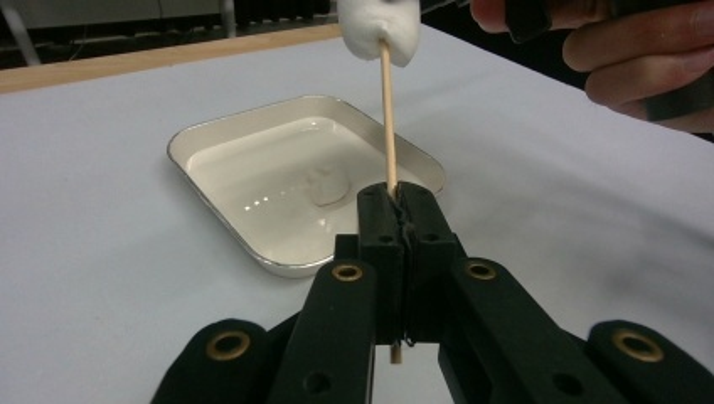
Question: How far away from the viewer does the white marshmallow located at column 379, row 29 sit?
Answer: 14.3 centimetres

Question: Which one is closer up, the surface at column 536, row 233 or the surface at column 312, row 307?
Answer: The surface at column 312, row 307

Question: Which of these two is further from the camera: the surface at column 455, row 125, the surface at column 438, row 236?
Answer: The surface at column 455, row 125

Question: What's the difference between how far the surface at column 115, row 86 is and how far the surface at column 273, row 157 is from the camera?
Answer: 4.9 centimetres

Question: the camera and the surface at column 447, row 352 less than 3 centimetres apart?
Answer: No

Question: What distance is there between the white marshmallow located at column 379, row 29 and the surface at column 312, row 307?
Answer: 11.8 centimetres

